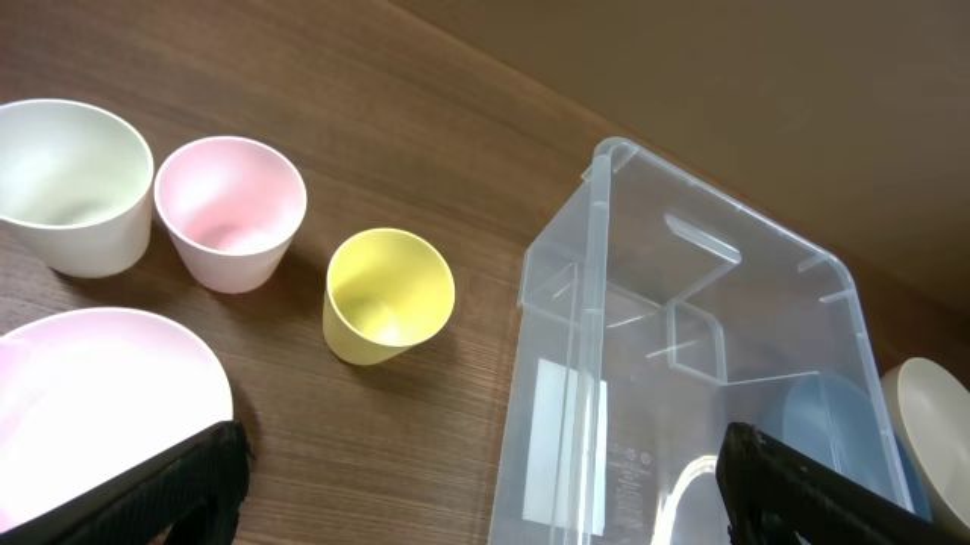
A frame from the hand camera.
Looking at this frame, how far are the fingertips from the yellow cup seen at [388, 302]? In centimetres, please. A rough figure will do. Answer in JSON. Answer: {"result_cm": 28}
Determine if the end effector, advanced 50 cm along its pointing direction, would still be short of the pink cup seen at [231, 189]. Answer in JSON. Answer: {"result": false}
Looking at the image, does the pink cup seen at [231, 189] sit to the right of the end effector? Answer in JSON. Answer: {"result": false}
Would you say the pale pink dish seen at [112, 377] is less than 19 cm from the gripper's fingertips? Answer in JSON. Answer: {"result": false}
